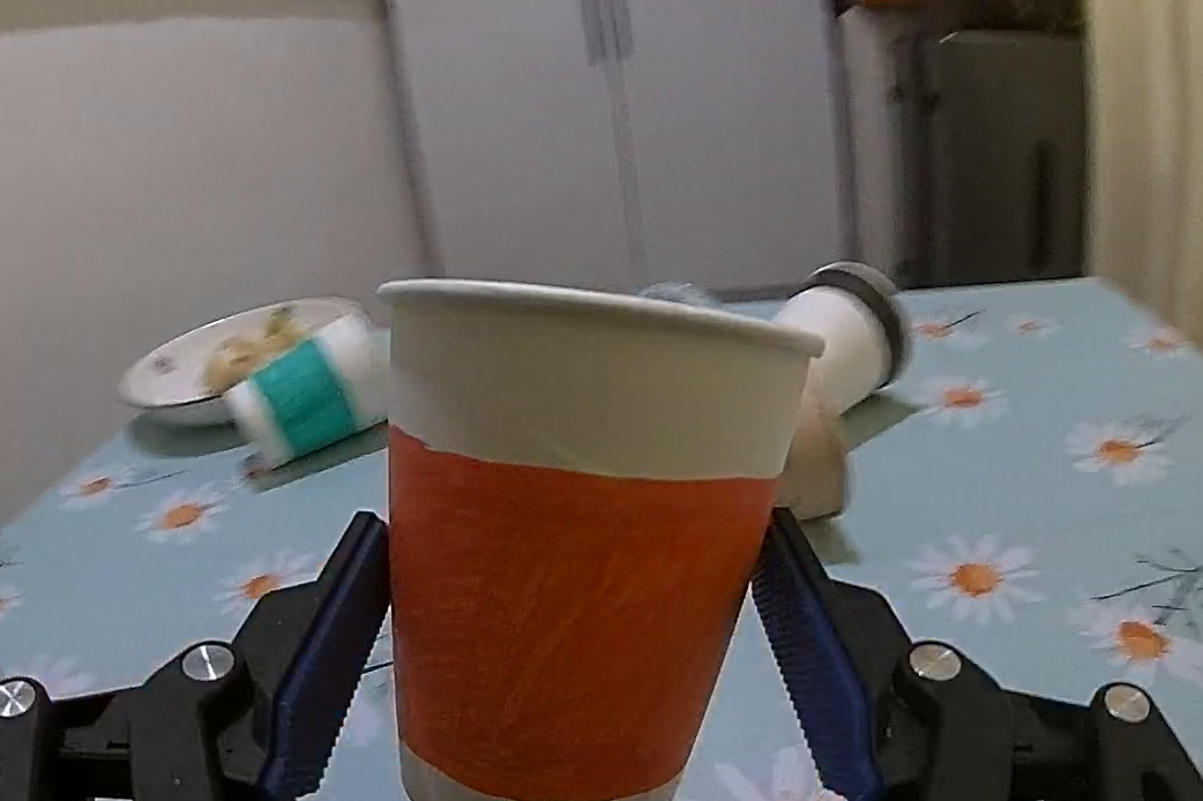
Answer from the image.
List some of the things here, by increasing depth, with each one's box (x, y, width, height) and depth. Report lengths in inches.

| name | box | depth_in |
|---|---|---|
| teal and white cup | [224, 314, 165, 153] | 15.5 |
| white plate | [119, 298, 244, 129] | 20.8 |
| gray refrigerator | [896, 31, 193, 255] | 38.2 |

